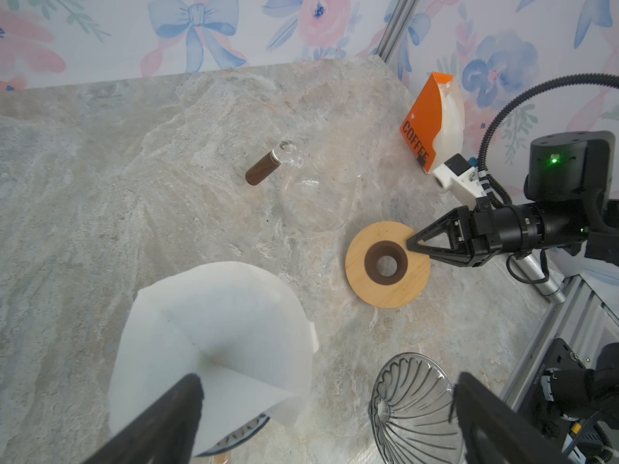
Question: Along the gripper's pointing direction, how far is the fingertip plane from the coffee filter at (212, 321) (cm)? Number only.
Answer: 8.5

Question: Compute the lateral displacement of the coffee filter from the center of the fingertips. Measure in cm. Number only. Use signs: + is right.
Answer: -8.4

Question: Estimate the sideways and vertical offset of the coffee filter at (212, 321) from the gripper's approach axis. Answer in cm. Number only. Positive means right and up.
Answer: [-8.4, -5.0]

